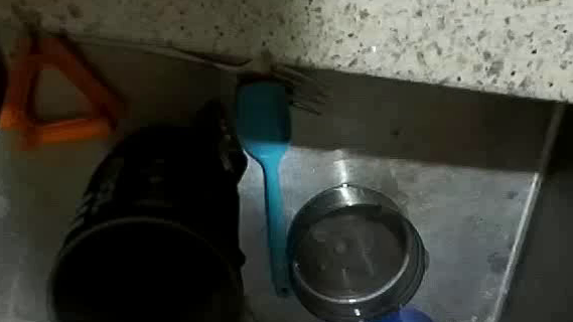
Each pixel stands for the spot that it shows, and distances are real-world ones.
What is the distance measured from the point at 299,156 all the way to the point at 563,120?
205 mm

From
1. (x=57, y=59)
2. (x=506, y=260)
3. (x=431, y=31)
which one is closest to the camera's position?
(x=431, y=31)

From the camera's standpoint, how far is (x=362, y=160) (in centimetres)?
57.1

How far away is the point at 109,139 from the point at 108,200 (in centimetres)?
14.8

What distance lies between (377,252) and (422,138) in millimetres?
98

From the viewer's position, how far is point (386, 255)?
59.0 centimetres

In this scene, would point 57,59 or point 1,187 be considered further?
point 1,187

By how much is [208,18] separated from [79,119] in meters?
0.193

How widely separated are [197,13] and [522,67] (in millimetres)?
171

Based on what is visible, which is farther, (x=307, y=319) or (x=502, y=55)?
(x=307, y=319)

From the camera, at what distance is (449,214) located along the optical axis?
597mm

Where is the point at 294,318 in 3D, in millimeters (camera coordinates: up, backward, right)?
(-134, -618, 7)

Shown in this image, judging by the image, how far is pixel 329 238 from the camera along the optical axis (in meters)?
0.577

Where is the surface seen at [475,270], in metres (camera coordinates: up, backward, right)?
(-0.093, -0.616, 0.161)

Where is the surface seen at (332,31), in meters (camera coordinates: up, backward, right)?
(0.064, -0.380, 0.024)

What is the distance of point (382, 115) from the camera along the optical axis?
0.561 metres

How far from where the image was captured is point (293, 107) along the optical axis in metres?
0.547

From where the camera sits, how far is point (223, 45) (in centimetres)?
37.7

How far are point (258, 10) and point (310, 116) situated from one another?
0.618 ft

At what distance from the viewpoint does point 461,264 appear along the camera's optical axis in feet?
2.011

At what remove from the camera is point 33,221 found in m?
0.566

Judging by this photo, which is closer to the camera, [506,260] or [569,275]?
[569,275]

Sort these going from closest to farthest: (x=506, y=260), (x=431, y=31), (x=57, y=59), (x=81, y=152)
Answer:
(x=431, y=31), (x=57, y=59), (x=81, y=152), (x=506, y=260)
